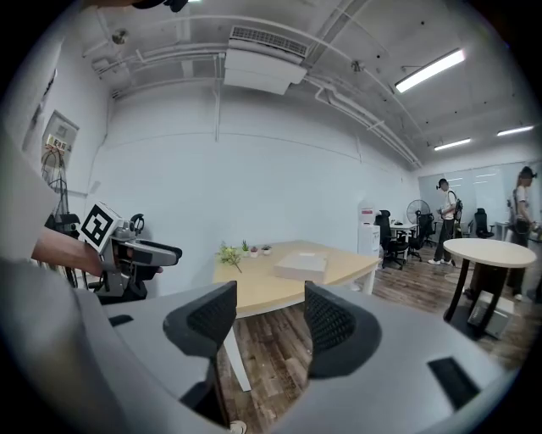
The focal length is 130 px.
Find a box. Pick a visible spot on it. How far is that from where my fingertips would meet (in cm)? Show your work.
Where the fingertips would meet: pixel (263, 278), depth ≈ 10.7 cm
Box: pixel (298, 265), depth ≈ 57.5 cm
Forward = object depth − fingertip depth = 57.5 − 10.7 = 46.8 cm
Right of the fingertips ≈ 13.6 cm
Down from the fingertips ≈ 17.1 cm
Total distance = √(forward² + right² + down²) = √(46.8² + 13.6² + 17.1²) = 51.6 cm
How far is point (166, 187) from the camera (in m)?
1.13
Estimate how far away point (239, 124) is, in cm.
138.6
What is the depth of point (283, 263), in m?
0.62
